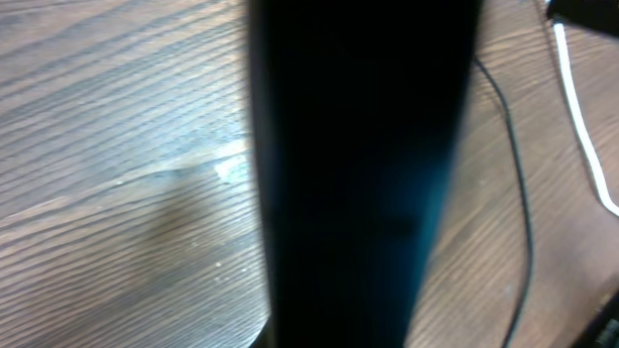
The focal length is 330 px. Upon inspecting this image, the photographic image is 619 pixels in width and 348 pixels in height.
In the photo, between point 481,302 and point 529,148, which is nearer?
point 481,302

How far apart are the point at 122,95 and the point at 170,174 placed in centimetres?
6.4

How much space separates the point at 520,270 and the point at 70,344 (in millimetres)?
418

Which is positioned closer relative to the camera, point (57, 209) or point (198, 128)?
point (57, 209)

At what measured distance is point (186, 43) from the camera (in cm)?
25.2

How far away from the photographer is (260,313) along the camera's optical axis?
9.72 inches

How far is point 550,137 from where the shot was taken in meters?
0.414

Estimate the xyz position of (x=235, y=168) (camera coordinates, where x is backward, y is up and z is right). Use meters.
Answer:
(-0.254, 0.004, -0.057)

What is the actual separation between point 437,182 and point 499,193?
92mm

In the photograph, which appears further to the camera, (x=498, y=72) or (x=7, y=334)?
(x=498, y=72)

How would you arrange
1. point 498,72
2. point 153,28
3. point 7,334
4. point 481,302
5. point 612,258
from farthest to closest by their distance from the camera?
point 612,258, point 498,72, point 481,302, point 153,28, point 7,334

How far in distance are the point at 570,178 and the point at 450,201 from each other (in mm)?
216

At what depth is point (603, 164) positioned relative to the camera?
1.483 ft

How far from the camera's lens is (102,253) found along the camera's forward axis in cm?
21.3

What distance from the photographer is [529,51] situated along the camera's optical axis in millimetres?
420

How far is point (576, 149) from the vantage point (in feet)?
1.418

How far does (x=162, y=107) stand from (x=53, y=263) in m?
0.122

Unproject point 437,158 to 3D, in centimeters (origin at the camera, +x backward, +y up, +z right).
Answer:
(-33.5, 1.6, 13.1)

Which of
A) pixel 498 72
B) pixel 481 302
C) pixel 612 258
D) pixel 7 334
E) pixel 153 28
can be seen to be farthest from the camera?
pixel 612 258

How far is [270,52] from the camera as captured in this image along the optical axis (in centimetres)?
27.3

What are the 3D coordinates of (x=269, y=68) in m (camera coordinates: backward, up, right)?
(-0.271, 0.087, -0.033)

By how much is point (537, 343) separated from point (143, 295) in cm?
40.8

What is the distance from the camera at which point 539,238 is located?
0.381m
